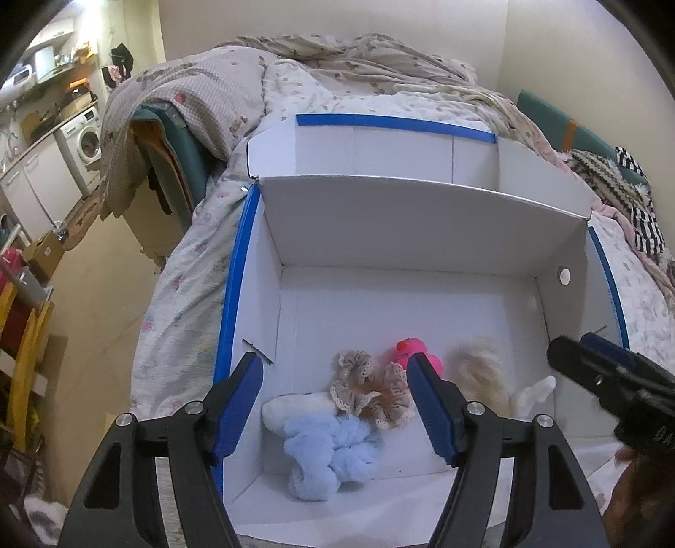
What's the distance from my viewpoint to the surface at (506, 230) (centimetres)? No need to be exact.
21
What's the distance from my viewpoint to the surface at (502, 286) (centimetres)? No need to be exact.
27
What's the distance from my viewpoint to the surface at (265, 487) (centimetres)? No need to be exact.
15
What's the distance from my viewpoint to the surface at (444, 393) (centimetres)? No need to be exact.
8
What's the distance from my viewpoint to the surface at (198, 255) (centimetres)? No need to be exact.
32
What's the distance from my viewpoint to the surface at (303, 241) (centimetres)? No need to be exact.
24
